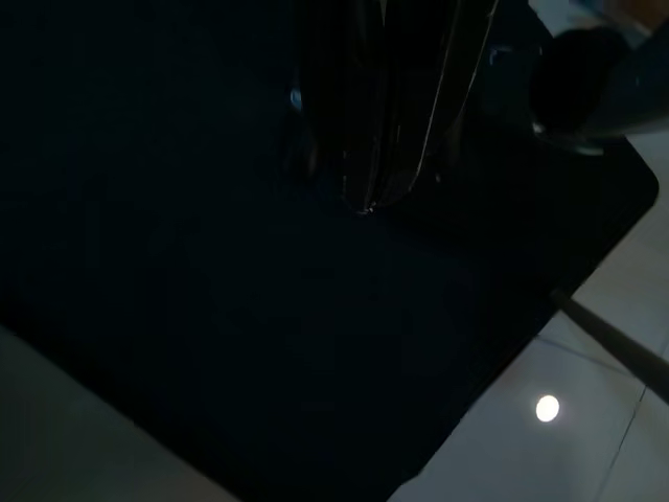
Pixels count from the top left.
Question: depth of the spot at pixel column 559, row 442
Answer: 87 cm

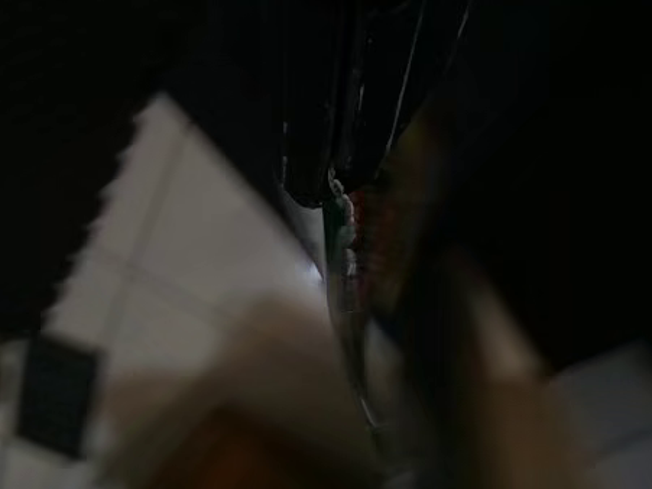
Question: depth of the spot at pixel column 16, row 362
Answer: 84 cm

